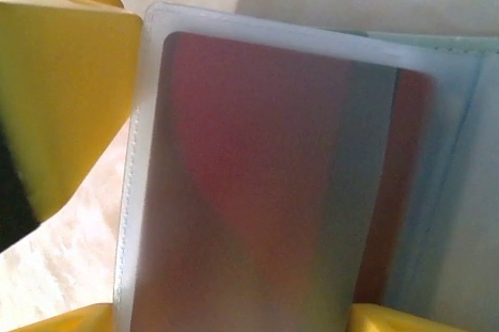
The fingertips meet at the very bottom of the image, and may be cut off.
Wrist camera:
State the lateral offset of the reddish card at (254,206) with respect to the gripper tips.
-> 4 millimeters to the right.
What's the camera's distance to the reddish card at (254,206)?
A. 141 millimeters
B. 83 millimeters
-> B.
Tell me whether the hand should shift up or down, as the wrist camera sees it, to point at the reddish card at (254,206).
A. up
B. down
-> A.
